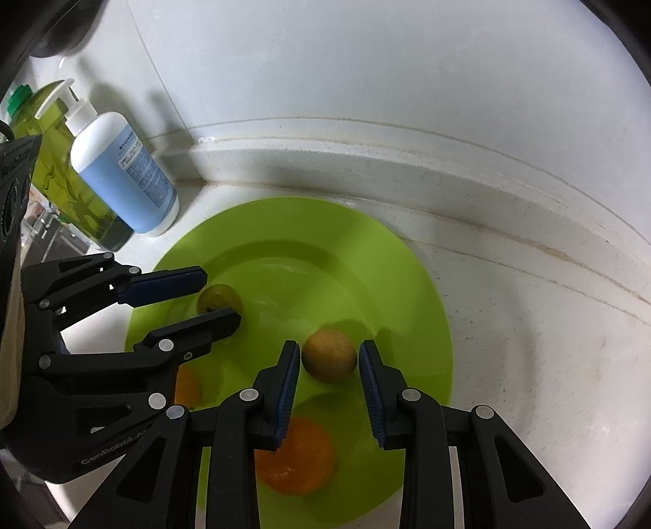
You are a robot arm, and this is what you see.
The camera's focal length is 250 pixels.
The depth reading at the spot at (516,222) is 14.9 cm.
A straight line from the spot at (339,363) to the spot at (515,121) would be 17.2 cm long.
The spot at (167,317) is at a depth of 15.6 cm.
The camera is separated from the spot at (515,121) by 9.6 cm.
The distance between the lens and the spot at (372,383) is 8.4 cm.
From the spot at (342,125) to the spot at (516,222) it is 14.8 cm.
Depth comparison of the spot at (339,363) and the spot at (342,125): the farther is the spot at (342,125).
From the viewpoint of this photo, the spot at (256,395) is 7.6 cm away.
